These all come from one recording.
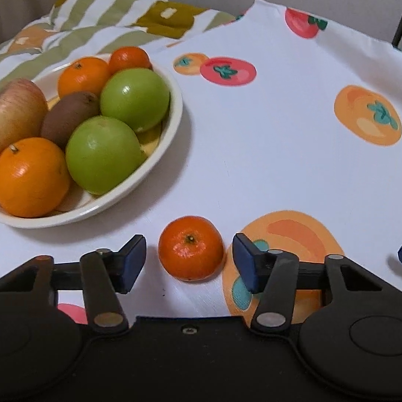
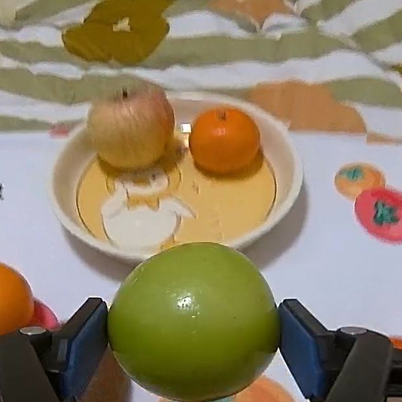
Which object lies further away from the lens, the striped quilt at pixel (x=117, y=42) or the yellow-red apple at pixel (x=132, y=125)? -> striped quilt
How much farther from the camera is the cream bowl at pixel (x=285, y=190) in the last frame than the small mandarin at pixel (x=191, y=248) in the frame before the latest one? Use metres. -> 0.213
